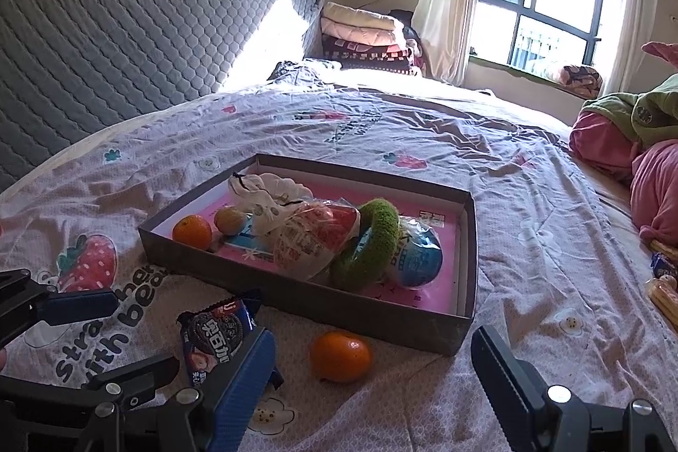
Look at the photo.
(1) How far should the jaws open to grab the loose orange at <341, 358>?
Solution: 3.9 centimetres
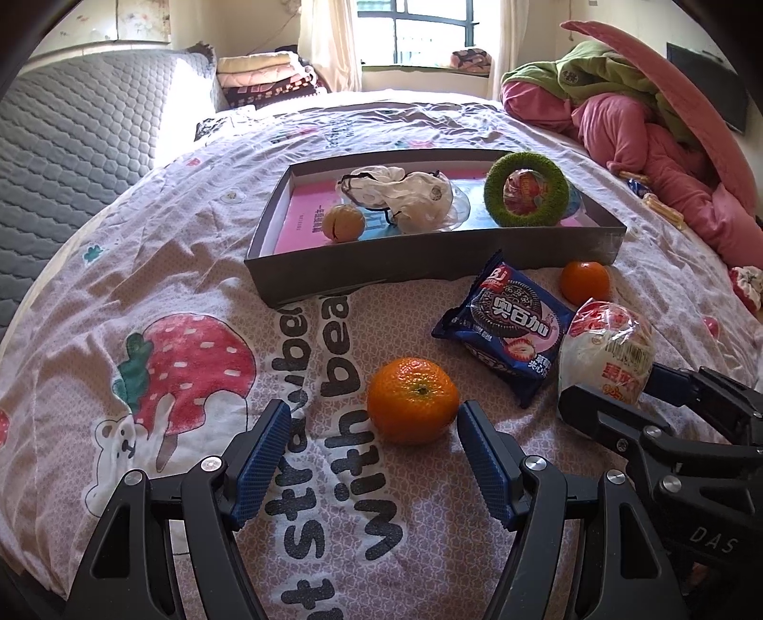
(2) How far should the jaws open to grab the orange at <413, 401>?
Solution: 3.8 centimetres
